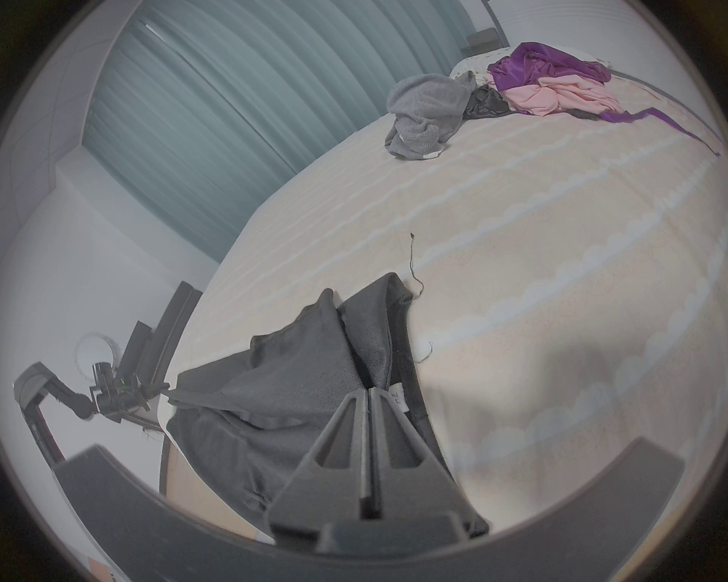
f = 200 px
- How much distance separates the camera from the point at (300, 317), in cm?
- I'd say 21.5 cm.
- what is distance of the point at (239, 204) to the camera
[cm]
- Around 160.4 cm.
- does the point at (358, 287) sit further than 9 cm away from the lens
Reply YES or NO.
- YES
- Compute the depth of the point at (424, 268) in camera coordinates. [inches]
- I'd say 6.8 in.
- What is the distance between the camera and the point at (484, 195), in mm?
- It's about 177 mm away.
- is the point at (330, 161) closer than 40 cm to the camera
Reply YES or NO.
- NO
